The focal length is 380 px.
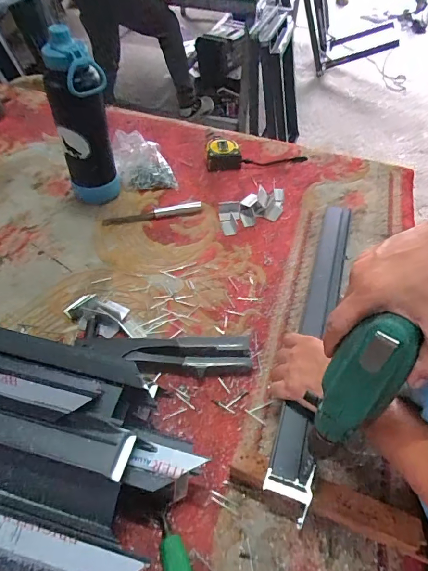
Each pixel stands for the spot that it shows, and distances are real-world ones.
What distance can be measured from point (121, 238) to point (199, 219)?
0.517 ft

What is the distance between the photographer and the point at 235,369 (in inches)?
21.73

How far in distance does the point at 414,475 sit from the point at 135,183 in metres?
0.718

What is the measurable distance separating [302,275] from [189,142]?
1.510 feet

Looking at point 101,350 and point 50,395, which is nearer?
point 50,395

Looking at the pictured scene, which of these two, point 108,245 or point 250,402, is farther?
point 108,245

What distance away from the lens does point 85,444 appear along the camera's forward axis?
0.399 meters

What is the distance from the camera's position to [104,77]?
0.615 metres

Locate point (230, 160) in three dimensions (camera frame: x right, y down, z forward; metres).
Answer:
(0.036, -0.278, 0.855)

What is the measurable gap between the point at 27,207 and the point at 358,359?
718 millimetres

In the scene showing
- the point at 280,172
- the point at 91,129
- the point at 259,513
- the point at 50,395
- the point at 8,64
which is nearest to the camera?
the point at 50,395

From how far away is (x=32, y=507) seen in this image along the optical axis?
15.48 inches

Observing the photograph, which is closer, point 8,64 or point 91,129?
point 91,129

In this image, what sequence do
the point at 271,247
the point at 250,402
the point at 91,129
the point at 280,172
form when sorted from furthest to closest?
the point at 280,172 → the point at 271,247 → the point at 91,129 → the point at 250,402

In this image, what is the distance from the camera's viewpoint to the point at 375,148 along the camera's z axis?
254.6cm

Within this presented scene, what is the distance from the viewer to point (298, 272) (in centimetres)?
68.3

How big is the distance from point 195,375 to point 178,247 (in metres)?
0.265

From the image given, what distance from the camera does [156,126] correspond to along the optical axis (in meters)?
0.968

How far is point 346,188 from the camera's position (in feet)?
2.779

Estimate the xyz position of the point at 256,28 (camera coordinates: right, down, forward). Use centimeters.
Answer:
(19.9, -121.8, 181.8)

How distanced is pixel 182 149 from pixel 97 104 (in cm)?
30.8

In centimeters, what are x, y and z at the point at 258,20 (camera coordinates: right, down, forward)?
(21.6, -126.9, 184.2)

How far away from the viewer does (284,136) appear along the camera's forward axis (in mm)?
2599
